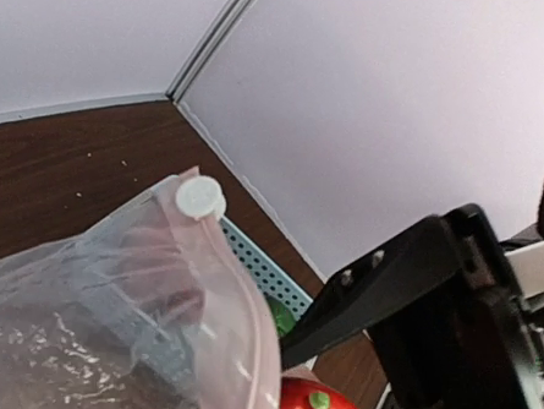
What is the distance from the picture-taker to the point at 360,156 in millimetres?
719

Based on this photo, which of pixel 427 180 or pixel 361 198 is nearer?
pixel 427 180

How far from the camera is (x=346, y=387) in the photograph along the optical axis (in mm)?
612

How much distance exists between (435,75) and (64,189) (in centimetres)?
59.4

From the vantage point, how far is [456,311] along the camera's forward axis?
13.5cm

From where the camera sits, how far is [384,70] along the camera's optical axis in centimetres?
66.4

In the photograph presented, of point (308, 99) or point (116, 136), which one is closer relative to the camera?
point (116, 136)

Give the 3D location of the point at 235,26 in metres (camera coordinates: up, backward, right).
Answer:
(0.356, -0.770, -0.069)

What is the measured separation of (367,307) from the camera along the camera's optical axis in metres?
0.115

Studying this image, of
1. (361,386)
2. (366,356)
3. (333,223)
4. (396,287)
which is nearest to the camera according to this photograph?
(396,287)

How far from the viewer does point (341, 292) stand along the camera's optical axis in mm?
152

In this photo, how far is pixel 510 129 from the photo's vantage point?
58.6 cm

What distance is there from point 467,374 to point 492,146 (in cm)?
57.8

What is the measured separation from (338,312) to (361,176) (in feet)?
2.075

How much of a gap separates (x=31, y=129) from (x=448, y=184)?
2.195 feet

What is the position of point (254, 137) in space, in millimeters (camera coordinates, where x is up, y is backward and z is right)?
(132, -807, -33)

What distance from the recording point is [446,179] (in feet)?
2.152

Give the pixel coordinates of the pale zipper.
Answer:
(240, 334)
